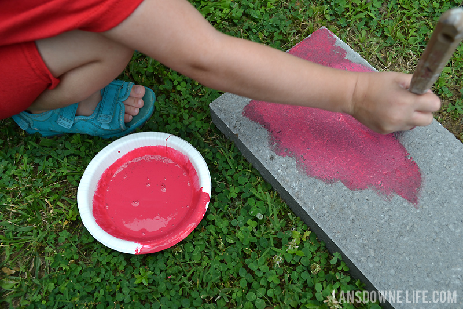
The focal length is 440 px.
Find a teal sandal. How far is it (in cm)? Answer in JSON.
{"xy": [94, 122], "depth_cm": 51.8}
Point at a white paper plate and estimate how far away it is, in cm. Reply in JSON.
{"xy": [114, 156], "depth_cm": 50.9}
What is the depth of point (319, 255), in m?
0.479
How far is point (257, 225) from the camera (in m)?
0.498
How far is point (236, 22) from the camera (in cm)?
61.4
